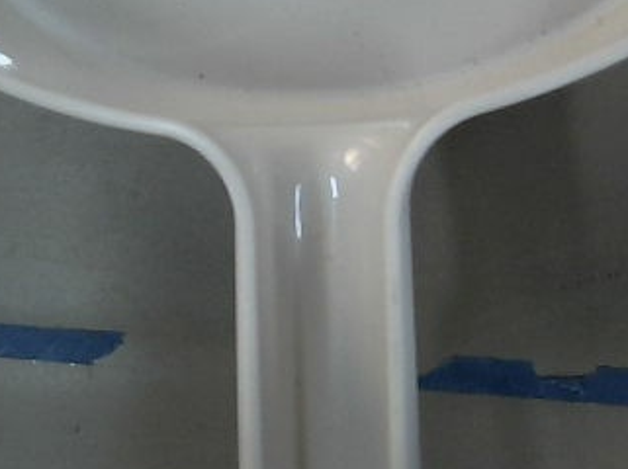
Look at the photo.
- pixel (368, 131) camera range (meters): 0.165
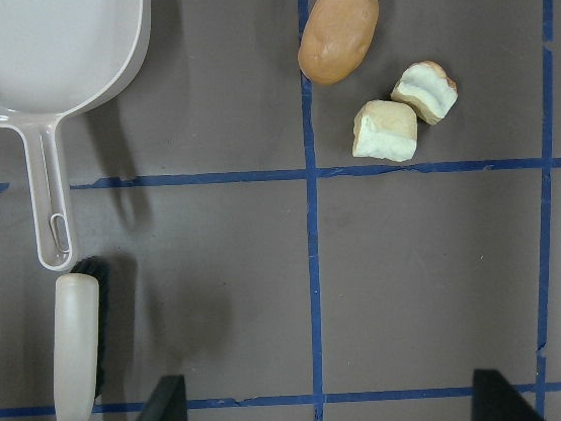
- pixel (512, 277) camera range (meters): 0.478
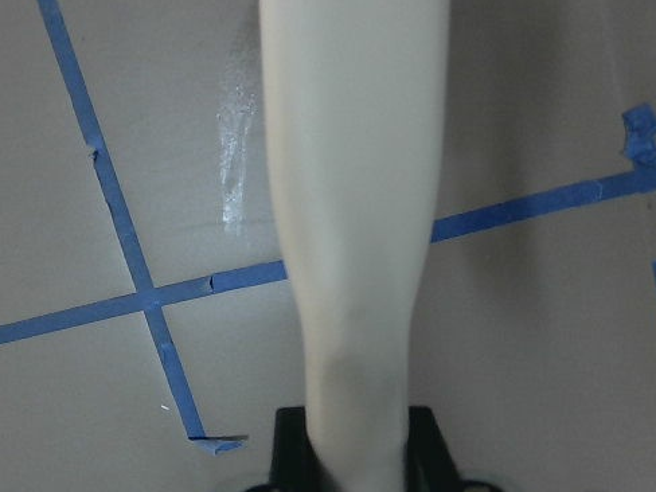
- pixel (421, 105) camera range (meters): 0.132
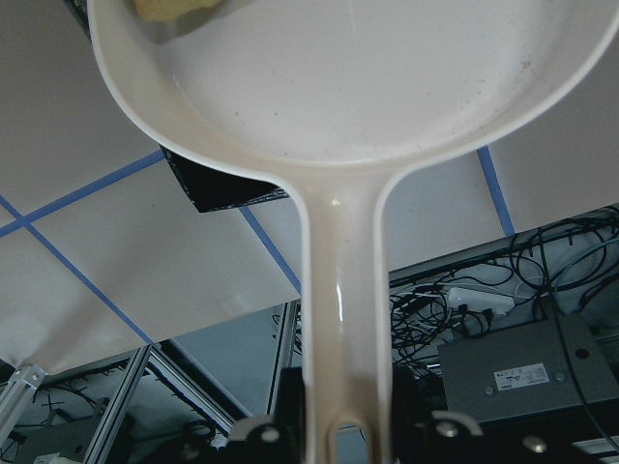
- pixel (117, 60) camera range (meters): 0.186
